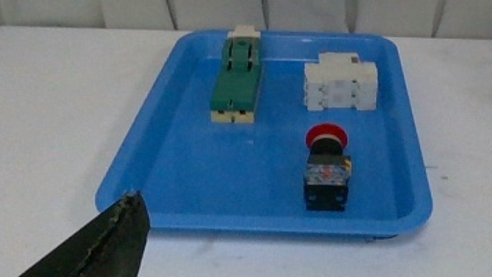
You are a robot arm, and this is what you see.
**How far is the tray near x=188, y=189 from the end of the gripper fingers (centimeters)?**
39.6 cm.

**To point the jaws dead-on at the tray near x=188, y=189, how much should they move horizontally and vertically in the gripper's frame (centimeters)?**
Left 11.4 cm, down 24.6 cm.

